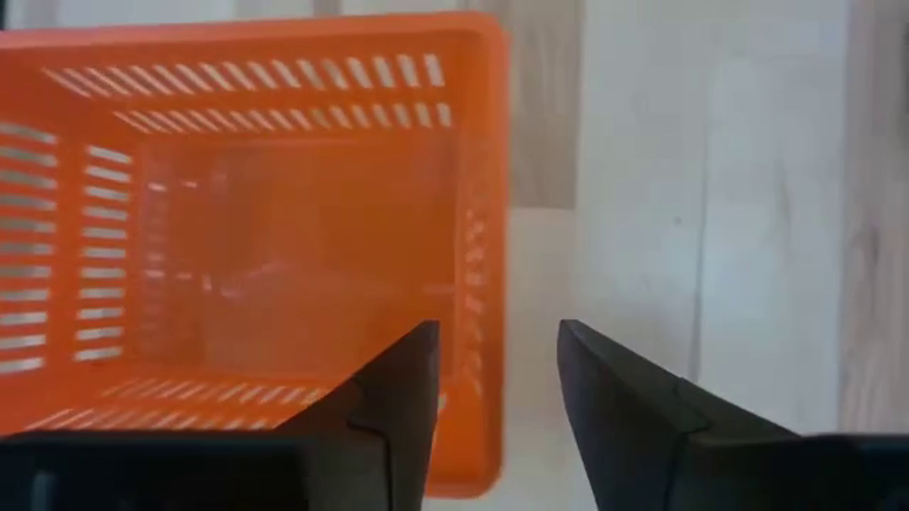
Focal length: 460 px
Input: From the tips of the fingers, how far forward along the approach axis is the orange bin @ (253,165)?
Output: I'd say 7.9 cm.
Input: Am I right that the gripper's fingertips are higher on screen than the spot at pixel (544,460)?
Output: Yes.
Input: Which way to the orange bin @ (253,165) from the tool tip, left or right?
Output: The answer is left.
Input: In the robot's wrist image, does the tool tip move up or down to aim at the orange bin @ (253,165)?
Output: Direction: up.
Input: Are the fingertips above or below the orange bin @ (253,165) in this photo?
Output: In the photo, the fingertips are below the orange bin @ (253,165).
